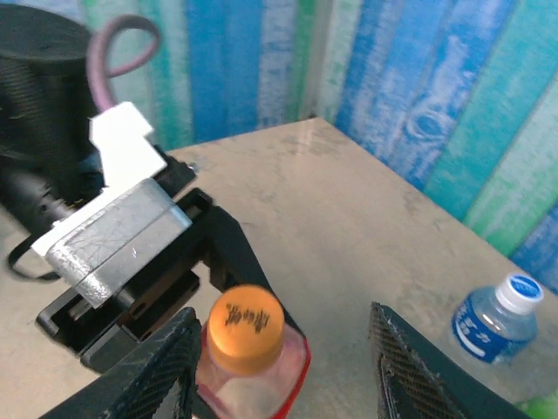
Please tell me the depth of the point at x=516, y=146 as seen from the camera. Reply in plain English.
51.0 centimetres, roughly.
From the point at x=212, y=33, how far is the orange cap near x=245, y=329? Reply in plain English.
Estimated: 66.2 centimetres.
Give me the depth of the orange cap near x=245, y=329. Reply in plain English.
About 12.5 centimetres.
